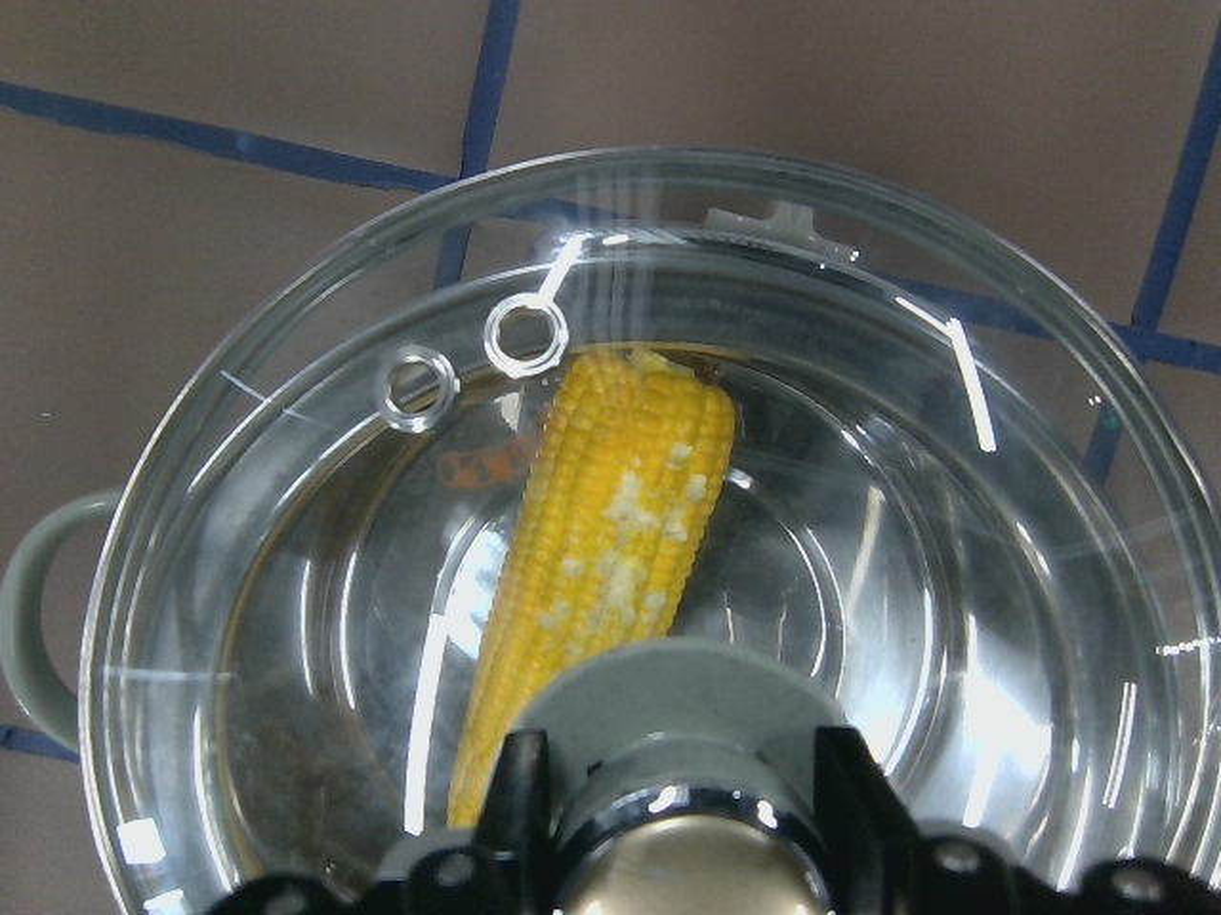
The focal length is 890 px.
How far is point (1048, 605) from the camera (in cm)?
22.3
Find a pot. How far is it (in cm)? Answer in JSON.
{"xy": [1036, 582], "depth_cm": 22.4}
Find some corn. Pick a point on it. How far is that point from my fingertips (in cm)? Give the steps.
Where the fingertips would meet: pixel (679, 776), depth ≈ 16.0 cm
Corn: pixel (630, 466), depth ≈ 23.0 cm
Forward = object depth - fingertip depth = 23.0 - 16.0 = 7.0 cm
Right of the fingertips ≈ -0.8 cm
Down from the fingertips ≈ -5.5 cm
Total distance = sqrt(forward^2 + right^2 + down^2) = sqrt(7.0^2 + (-0.8)^2 + (-5.5)^2) = 8.9 cm
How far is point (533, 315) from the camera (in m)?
0.208
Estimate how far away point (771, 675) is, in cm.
15.4
